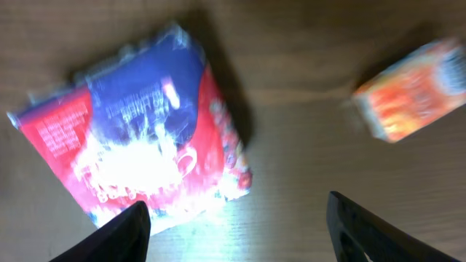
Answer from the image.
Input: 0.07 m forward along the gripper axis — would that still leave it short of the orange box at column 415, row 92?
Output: yes
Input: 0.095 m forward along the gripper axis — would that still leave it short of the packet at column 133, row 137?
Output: no
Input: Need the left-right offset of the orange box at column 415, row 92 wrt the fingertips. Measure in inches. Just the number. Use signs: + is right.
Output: 5.7
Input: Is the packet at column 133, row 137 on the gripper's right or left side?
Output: left
